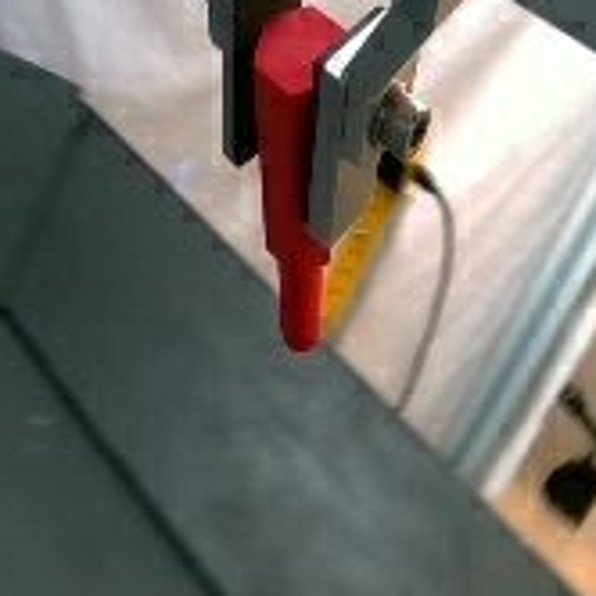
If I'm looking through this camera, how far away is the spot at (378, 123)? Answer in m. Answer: 0.116
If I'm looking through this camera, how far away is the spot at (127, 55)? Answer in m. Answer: 0.674
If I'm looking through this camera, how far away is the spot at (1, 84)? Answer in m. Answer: 0.551
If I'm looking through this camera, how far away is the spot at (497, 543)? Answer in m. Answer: 0.496
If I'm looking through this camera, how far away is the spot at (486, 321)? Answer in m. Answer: 0.588
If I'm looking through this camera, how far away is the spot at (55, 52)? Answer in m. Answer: 0.715
